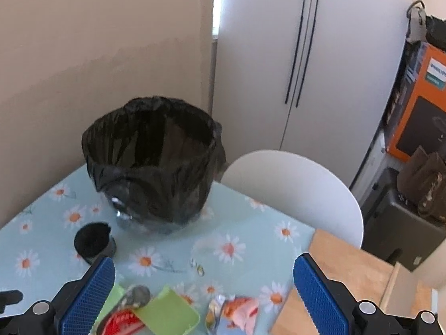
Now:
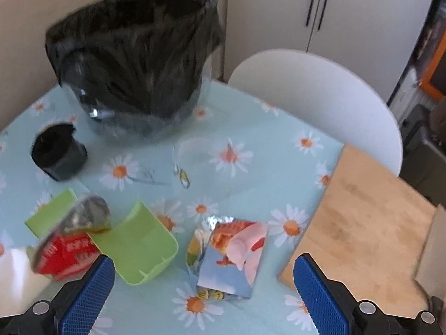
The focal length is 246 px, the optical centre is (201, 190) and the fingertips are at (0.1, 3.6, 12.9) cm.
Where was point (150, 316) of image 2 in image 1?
out of view
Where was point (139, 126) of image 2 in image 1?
[162, 230]
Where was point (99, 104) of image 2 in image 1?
[129, 210]
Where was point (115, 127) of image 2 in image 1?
[139, 226]
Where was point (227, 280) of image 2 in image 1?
out of view
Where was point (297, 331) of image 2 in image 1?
out of view
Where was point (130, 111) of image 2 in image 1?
[158, 221]
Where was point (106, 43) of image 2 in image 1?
[149, 177]
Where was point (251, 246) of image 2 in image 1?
[249, 314]
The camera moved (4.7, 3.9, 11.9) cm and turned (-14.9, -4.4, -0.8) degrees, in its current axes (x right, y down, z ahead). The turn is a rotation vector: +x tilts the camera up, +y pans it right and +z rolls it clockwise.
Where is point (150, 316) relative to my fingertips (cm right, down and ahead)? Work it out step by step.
Same point in image 1: out of view, so can't triangulate
Depth by eye ≈ 23.7 cm
Right of the camera ≈ -5.5 cm
Down from the camera ≈ 13.6 cm
Offset = (right, down, depth) − fingertips = (-5.5, 13.6, 23.7) − (0.1, 3.6, 12.9) = (-5.6, 10.0, 10.8) cm
Between the fingers? no
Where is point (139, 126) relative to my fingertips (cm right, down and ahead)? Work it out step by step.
Same point in image 1: (162, 230)
Lens distortion: too large to triangulate
Depth by eye ≈ 30.5 cm
Right of the camera ≈ -8.0 cm
Down from the camera ≈ -8.3 cm
Offset = (right, down, depth) − fingertips = (-8.0, -8.3, 30.5) − (0.1, 3.6, 12.9) = (-8.1, -11.9, 17.6) cm
Between the fingers? no
